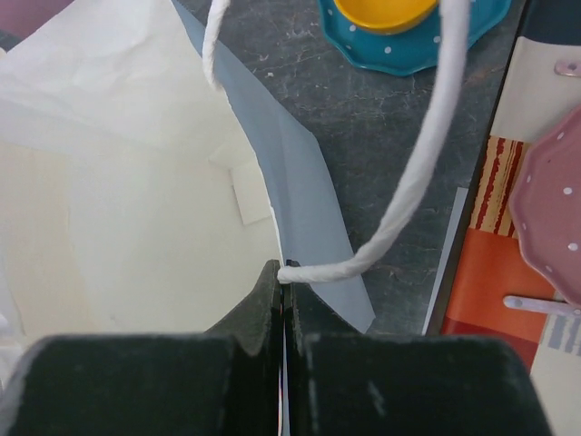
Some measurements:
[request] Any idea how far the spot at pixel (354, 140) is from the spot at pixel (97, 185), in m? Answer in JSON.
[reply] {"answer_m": 0.27}
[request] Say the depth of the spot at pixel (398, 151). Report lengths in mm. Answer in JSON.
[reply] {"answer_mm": 383}
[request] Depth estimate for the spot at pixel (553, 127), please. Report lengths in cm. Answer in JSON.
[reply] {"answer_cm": 32}
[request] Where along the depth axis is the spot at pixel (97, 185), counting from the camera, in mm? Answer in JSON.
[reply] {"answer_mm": 229}
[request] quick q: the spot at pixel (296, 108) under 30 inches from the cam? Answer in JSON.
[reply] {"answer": true}
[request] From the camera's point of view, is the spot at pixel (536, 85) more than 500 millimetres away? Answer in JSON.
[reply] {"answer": false}
